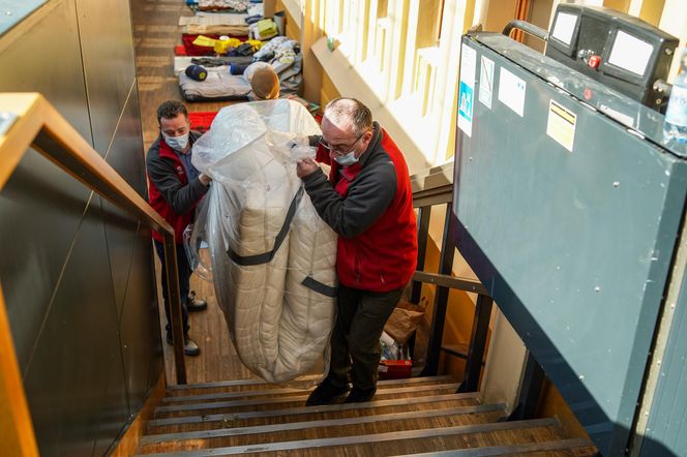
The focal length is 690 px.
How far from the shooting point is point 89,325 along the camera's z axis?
2107mm

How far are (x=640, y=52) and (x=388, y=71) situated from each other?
442 centimetres

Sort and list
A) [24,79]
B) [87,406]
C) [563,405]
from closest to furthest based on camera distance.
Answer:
1. [24,79]
2. [87,406]
3. [563,405]

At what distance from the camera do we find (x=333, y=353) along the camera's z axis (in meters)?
3.41

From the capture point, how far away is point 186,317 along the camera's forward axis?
14.1 ft

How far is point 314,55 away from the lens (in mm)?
8914

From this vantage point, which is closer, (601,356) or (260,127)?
(601,356)

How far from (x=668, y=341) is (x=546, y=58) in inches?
39.3

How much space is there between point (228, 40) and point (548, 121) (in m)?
9.62

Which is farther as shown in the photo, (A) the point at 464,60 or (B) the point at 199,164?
(B) the point at 199,164

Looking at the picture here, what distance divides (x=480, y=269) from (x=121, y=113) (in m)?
1.81

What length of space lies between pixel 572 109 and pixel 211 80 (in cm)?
796

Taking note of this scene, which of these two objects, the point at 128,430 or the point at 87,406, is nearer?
the point at 87,406

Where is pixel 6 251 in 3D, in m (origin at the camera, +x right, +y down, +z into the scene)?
(-0.70, 0.05, 1.44)

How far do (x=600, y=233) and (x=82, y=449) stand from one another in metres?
1.52

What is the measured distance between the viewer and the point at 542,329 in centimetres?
214

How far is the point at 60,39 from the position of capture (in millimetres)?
2057

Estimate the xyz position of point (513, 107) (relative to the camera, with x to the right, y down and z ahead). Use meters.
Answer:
(0.53, -0.38, 2.16)

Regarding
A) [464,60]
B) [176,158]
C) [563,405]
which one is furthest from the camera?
[176,158]

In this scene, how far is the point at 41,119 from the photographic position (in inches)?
45.0

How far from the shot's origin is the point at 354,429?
312 centimetres

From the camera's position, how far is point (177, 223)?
3740 millimetres

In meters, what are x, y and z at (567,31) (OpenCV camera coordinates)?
(0.69, -0.61, 2.15)
